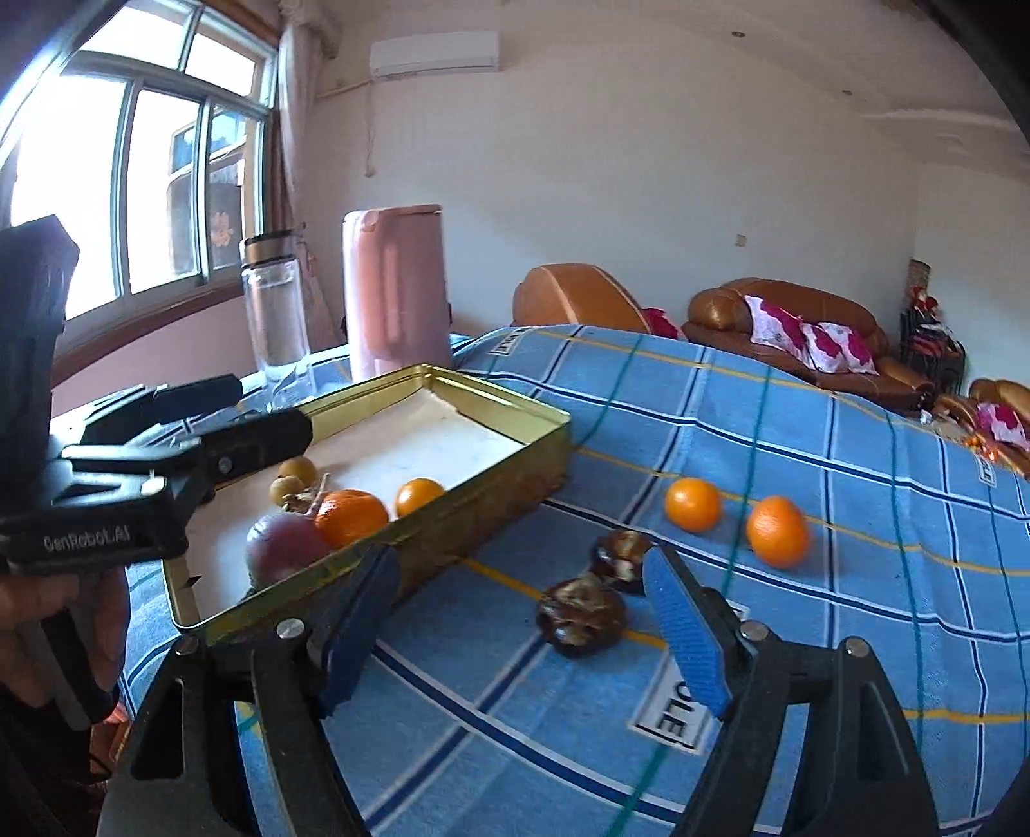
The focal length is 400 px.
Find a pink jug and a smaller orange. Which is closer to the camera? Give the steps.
Pink jug: pixel (394, 286), depth ~ 38.7 cm
Smaller orange: pixel (409, 495), depth ~ 22.8 cm
Depths: 22.8 < 38.7
Closer: smaller orange
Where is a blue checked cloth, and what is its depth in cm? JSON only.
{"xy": [467, 727], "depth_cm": 13.5}
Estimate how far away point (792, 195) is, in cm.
202.1
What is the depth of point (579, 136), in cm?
189.2
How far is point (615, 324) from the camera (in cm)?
121.7
